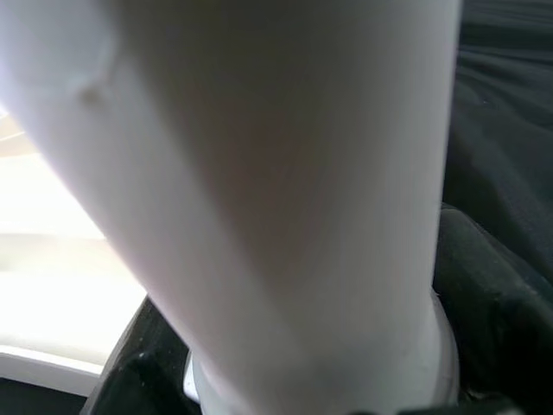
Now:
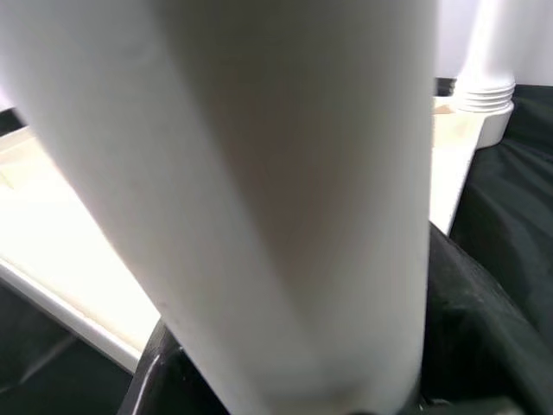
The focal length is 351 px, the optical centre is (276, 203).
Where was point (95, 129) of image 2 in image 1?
out of view
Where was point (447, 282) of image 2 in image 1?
on the gripper
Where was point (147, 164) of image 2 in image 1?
out of view
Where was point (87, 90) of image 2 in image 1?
out of view
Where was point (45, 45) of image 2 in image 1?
out of view
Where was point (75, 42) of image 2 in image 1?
out of view
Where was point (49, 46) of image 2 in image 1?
out of view
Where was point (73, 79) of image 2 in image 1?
out of view
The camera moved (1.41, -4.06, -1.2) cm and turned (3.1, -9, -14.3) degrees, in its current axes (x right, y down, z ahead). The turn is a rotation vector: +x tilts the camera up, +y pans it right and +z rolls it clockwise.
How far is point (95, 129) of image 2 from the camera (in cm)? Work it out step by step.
In image 1: out of view, so can't triangulate
Depth by eye ≈ 4.4 cm
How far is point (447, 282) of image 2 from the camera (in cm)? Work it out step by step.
In image 1: it moves with the camera, so can't triangulate
Depth by eye ≈ 6.4 cm
